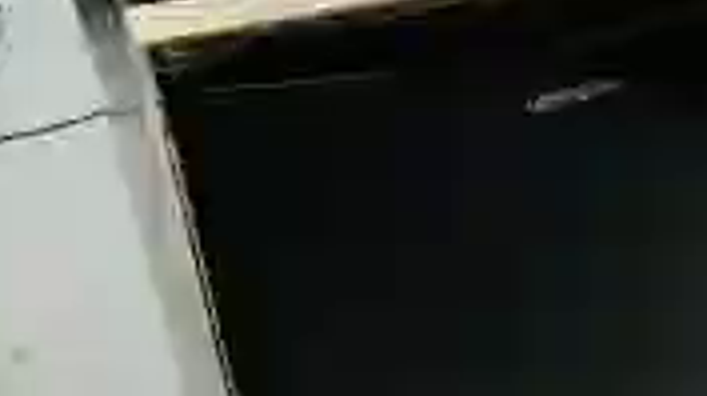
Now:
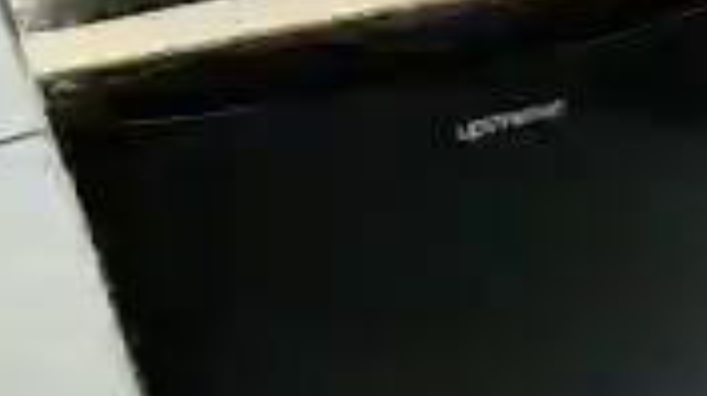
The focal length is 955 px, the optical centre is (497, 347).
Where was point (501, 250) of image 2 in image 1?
[560, 220]
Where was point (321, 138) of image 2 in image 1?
[401, 107]
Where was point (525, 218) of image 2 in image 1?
[584, 190]
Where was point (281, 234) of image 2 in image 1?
[360, 198]
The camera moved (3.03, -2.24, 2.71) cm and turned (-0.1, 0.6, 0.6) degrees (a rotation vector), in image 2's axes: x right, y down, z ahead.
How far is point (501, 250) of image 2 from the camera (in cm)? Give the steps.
Match in image 1: (560, 220)
Lens distortion: small
Corrected for the turn = (560, 220) rotated by (0.1, -0.6, -0.6) degrees = (549, 218)
Parallax in x = 549 - 501 = 48 px
Pixels from centre = 549 - 497 = 52 px
Depth = (focal length * move right - pixels from centre * move ahead) / parallax = (955 * 3.03 - 52 * 2.71) / 48 = (2893.65 - 140.92) / 48 = 2752.73 / 48 = 57.3 cm
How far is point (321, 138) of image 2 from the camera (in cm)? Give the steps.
Match in image 1: (401, 107)
Lens distortion: small
Corrected for the turn = (401, 107) rotated by (0.1, -0.6, -0.6) degrees = (388, 106)
Parallax in x = 388 - 321 = 67 px
Pixels from centre = 388 - 497 = -109 px
Depth = (focal length * move right - pixels from centre * move ahead) / parallax = (955 * 3.03 - (-109) * 2.71) / 67 = (2893.65 - (-295.39)) / 67 = 3189.04 / 67 = 47.6 cm
